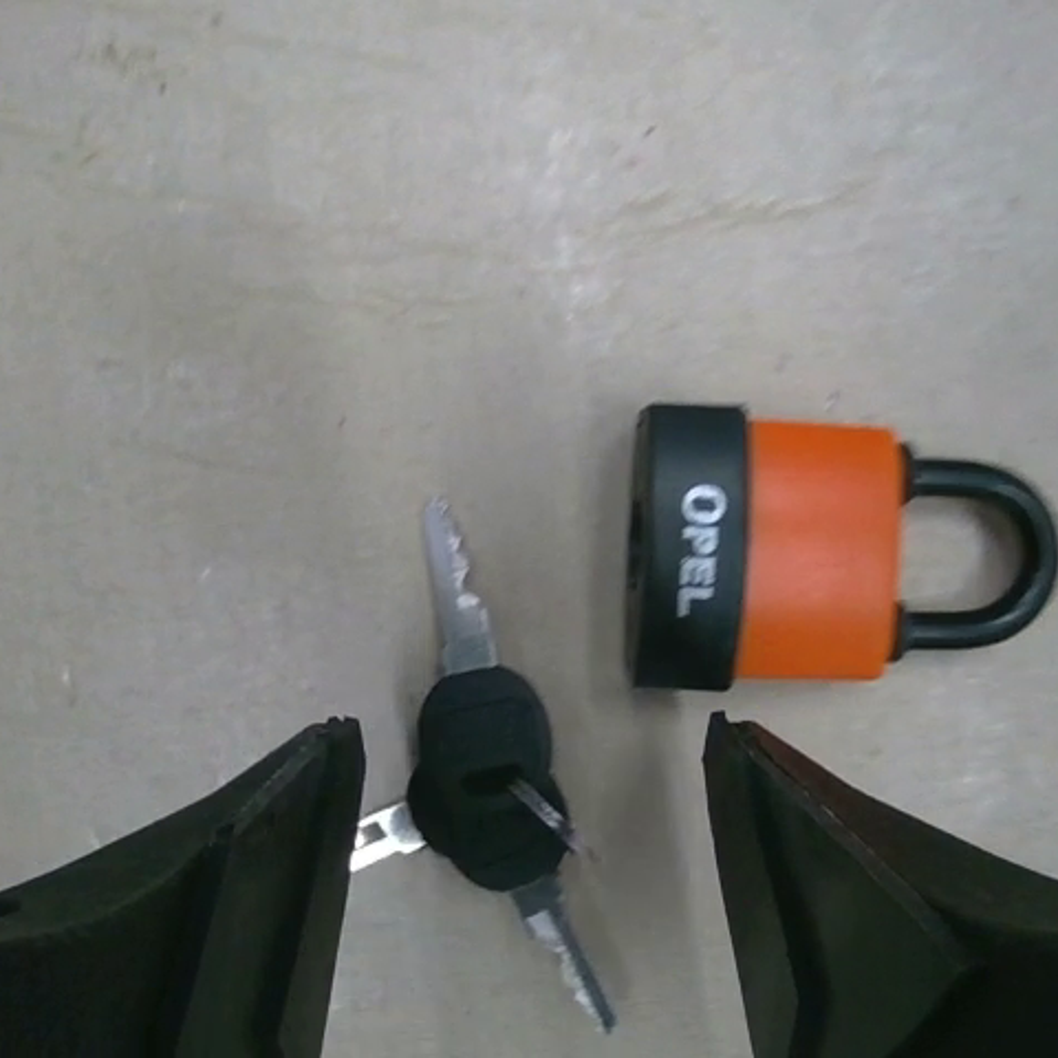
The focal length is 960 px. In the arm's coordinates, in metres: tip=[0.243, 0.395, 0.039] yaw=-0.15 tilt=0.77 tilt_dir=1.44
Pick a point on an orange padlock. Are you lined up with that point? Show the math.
Orange padlock: pixel (768, 501)
Spot straight below the gripper: (539, 687)
Gap right in the image ≈ 0.036 m
Gap up in the image ≈ 0.033 m
Image right, in the arm's axes = (cos(yaw), sin(yaw)) = (cos(-0.15), sin(-0.15)) = (0.989, -0.149)
Image up, in the arm's axes = (-sin(yaw), cos(yaw)) = (0.149, 0.989)
Move = gap right · image right + gap up · image up = 0.036 · (0.989, -0.149) + 0.033 · (0.149, 0.989) = (0.041, 0.027) m
New position = tip + move = (0.243, 0.395) + (0.041, 0.027) = (0.284, 0.422) m
Length of the move = √(0.041² + 0.027²) = 0.049 m
Lined up (within 0.02 m)? 0.049 ≥ 0.02, so no
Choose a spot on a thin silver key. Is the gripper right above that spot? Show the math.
Thin silver key: pixel (470, 651)
Spot straight below the gripper: (539, 687)
Gap right in the image ≈ -0.013 m
Gap up in the image ≈ 0.005 m
Image right, in the arm's axes = (cos(yaw), sin(yaw)) = (cos(-0.15), sin(-0.15)) = (0.989, -0.149)
Image up, in the arm's axes = (-sin(yaw), cos(yaw)) = (0.149, 0.989)
Move = gap right · image right + gap up · image up = -0.013 · (0.989, -0.149) + 0.005 · (0.149, 0.989) = (-0.012, 0.007) m
New position = tip + move = (0.243, 0.395) + (-0.012, 0.007) = (0.231, 0.402) m
Length of the move = √((-0.012)² + 0.007²) = 0.014 m
Lined up (within 0.02 m)? 0.014 < 0.02, so yes
